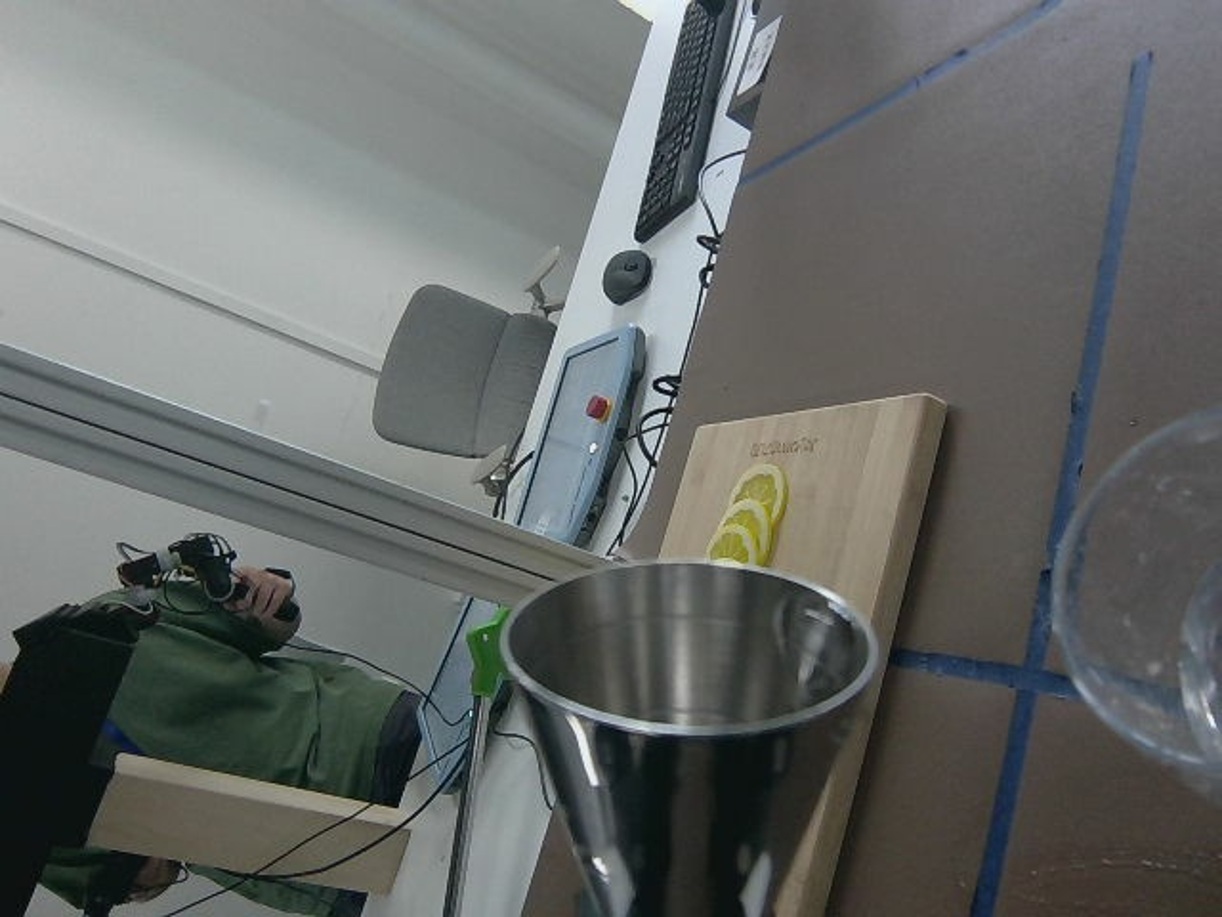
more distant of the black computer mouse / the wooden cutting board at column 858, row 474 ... the black computer mouse
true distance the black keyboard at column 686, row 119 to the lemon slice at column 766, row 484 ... 83.8cm
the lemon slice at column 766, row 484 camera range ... 57.8cm
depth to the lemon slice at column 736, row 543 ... 57.0cm
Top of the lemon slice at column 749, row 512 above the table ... 2.6cm
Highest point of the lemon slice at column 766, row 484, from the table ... 2.0cm
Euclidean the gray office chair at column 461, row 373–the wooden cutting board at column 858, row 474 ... 177.6cm
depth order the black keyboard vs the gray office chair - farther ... the gray office chair
